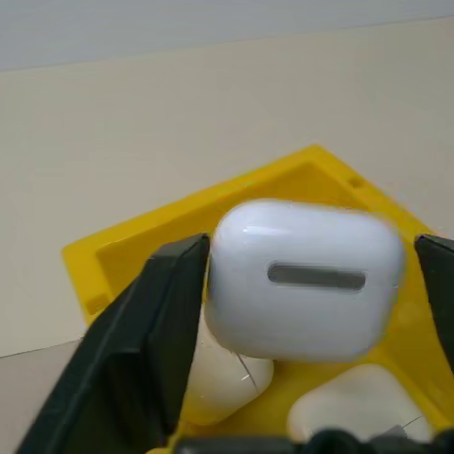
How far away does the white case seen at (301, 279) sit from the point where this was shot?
It's roughly 9 cm from the lens.
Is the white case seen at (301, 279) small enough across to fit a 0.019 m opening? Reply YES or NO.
NO
